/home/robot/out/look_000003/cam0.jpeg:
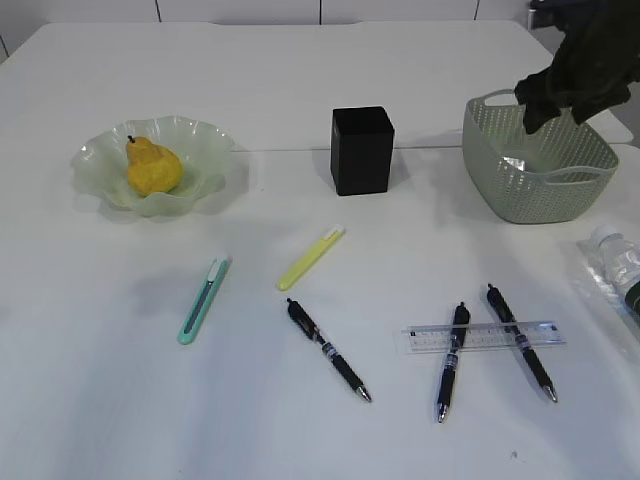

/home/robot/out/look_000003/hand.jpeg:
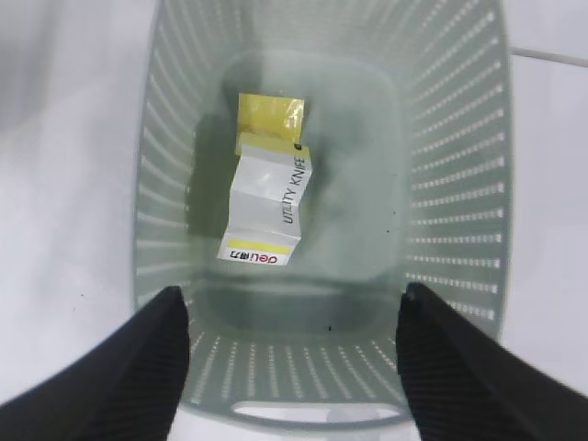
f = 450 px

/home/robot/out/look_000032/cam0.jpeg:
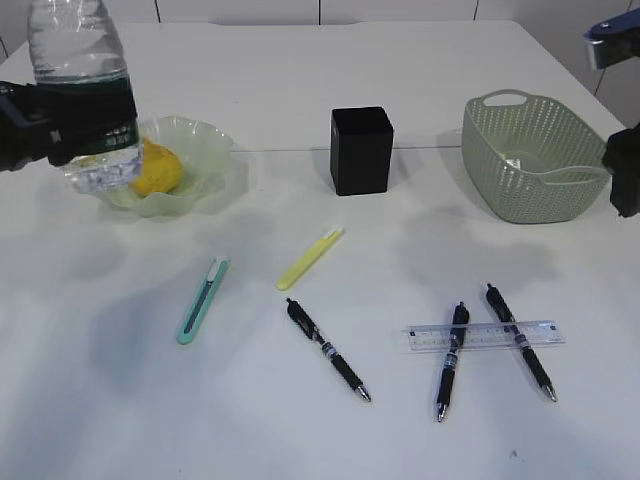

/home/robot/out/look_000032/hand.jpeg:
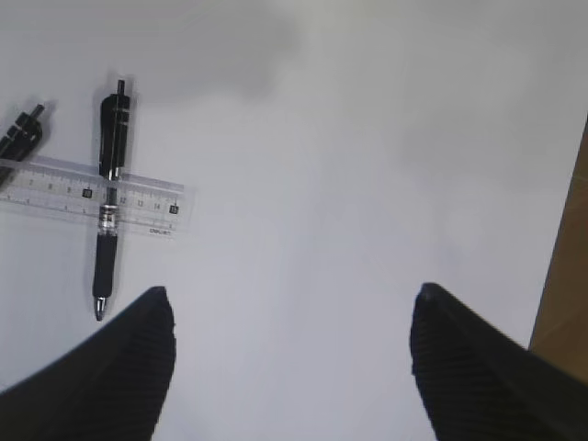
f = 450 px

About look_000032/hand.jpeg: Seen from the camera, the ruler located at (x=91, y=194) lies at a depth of 0.272 meters.
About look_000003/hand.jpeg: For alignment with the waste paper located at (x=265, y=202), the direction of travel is left.
